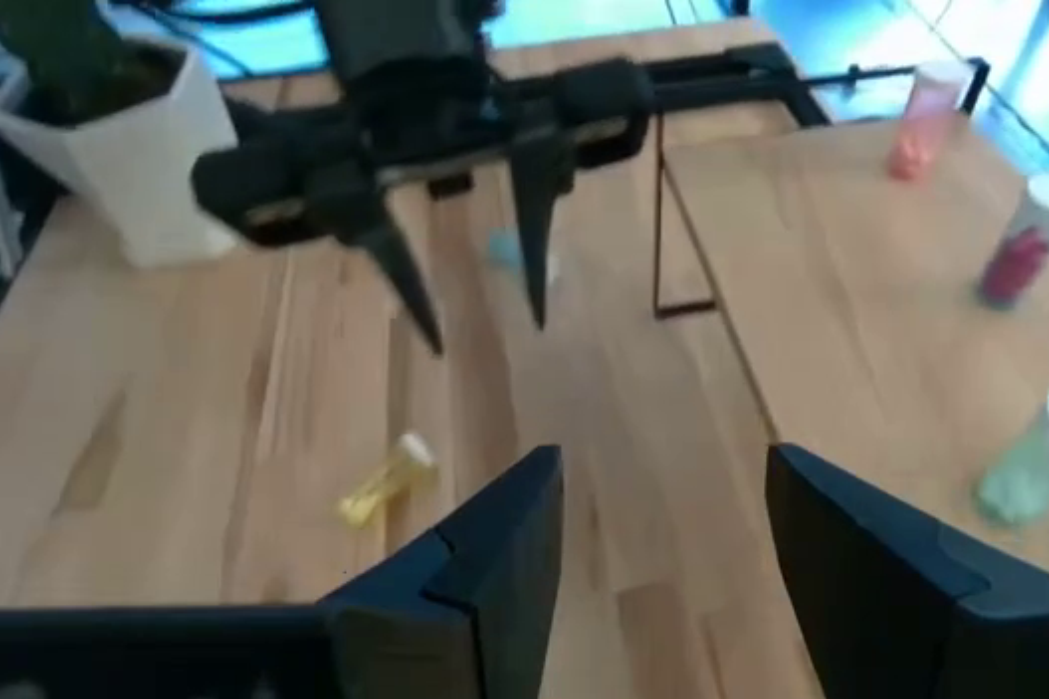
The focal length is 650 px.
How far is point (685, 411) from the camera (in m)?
0.444
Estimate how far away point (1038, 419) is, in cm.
20.6
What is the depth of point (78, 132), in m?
0.429
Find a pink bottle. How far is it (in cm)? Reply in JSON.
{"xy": [944, 78], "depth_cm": 32.3}
